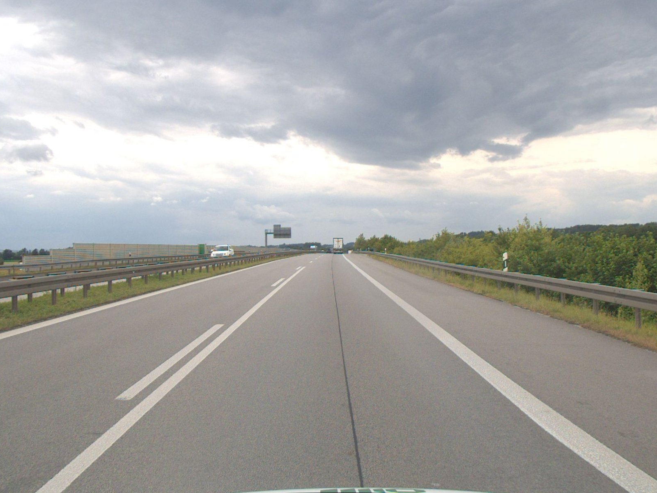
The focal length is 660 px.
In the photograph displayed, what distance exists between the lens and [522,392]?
278 inches

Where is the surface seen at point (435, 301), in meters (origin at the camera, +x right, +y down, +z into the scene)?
(2.95, 1.46, 18.32)

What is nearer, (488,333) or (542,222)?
(488,333)

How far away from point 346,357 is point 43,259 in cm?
5088

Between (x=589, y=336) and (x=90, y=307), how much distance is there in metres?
11.0

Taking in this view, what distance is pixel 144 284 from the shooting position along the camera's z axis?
77.2 ft

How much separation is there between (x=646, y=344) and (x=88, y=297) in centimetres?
1373

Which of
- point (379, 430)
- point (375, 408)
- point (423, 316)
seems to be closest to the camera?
point (379, 430)

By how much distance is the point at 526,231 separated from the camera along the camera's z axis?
29.2 meters

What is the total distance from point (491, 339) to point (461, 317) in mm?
3405

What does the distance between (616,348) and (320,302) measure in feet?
29.9

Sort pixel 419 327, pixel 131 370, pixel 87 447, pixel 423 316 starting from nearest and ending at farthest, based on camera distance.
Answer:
pixel 87 447 < pixel 131 370 < pixel 419 327 < pixel 423 316

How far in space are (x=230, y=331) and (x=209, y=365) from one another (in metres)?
3.33

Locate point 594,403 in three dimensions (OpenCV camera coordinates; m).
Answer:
(2.62, 1.48, 6.52)

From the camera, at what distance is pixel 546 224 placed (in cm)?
2846

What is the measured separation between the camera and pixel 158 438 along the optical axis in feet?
17.3

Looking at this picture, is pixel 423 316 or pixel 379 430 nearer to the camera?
pixel 379 430

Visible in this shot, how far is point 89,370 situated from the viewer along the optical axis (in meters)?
8.07

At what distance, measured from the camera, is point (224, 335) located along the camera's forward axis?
11229 millimetres

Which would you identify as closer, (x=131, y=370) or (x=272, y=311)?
(x=131, y=370)

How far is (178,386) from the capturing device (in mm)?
7216

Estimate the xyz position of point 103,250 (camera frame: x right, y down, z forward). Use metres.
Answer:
(-23.16, 0.38, 68.71)

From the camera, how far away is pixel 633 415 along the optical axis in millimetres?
6076
